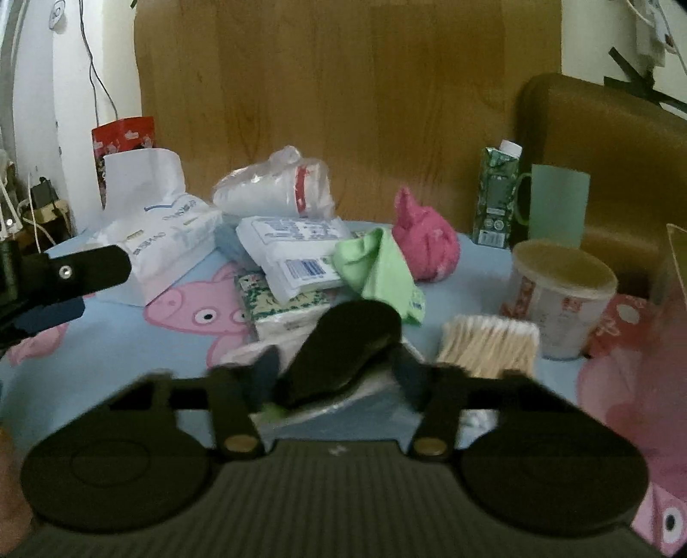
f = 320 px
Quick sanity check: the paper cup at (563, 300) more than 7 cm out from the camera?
Yes.
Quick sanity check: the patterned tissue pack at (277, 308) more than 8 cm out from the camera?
Yes.
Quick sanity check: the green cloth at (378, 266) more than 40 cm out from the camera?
No.
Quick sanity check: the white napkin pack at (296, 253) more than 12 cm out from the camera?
Yes.
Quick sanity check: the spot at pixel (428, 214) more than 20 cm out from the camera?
Yes.
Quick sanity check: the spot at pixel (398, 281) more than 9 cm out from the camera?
Yes.
